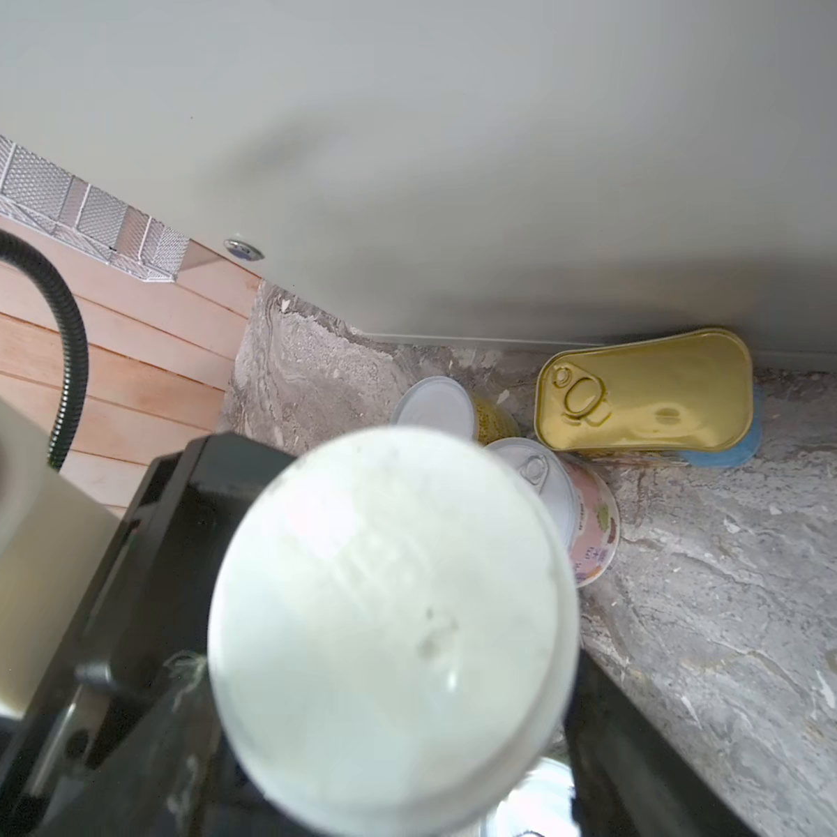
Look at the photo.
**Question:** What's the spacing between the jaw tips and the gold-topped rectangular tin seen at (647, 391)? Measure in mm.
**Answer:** 199

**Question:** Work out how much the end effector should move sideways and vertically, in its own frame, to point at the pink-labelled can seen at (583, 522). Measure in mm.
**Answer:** right by 102, then down by 66

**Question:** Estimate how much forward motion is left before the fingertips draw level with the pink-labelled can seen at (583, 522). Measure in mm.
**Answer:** 124

